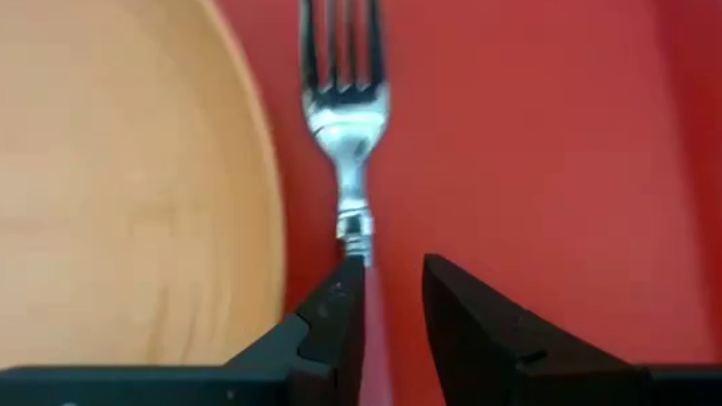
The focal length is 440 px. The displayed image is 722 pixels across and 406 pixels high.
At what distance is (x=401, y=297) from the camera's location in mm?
135

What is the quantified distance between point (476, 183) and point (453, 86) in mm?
33

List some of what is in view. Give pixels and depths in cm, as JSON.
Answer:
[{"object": "fork", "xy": [344, 106], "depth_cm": 13.9}]

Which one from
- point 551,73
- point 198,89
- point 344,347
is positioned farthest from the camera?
point 551,73

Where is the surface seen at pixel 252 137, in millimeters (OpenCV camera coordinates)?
(-31, -18, 122)

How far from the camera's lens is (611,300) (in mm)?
137

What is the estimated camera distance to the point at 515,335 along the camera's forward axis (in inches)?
2.58

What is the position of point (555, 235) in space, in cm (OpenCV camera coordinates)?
(6.2, 1.1, 13.9)

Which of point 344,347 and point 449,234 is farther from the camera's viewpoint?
point 449,234

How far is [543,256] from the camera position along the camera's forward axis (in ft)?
0.455

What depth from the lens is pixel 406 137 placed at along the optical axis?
14.3cm

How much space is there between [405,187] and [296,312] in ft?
0.249

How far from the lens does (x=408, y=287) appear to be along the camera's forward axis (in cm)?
13.6

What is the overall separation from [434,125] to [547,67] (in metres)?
0.043

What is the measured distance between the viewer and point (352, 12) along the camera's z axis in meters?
0.146

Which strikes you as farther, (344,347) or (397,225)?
(397,225)

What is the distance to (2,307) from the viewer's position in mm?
129

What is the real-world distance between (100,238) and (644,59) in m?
0.185
